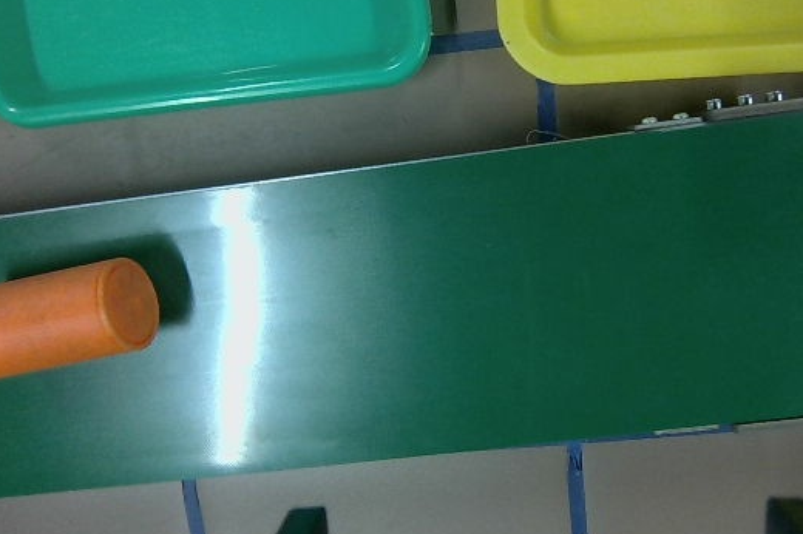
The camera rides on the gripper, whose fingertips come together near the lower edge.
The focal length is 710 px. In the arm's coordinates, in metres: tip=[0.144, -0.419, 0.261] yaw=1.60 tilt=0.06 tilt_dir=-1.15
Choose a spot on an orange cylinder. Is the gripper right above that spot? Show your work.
Orange cylinder: pixel (59, 318)
Going straight down, the gripper lands at: (537, 333)
Error right in the picture ≈ -0.220 m
Error up in the picture ≈ 0.015 m
Picture right, in the arm's axes = (cos(yaw), sin(yaw)) = (cos(1.60), sin(1.60)) = (-0.029, 1.000)
Picture up, in the arm's axes = (-sin(yaw), cos(yaw)) = (-1.000, -0.029)
Move = error right · picture right + error up · picture up = -0.220 · (-0.029, 1.000) + 0.015 · (-1.000, -0.029) = (-0.009, -0.220) m
New position = tip + move = (0.144, -0.419) + (-0.009, -0.220) = (0.135, -0.639) m
Distance to move = √((-0.009)² + (-0.220)²) = 0.220 m
Lined up (within 0.02 m)? 0.220 ≥ 0.02, so no
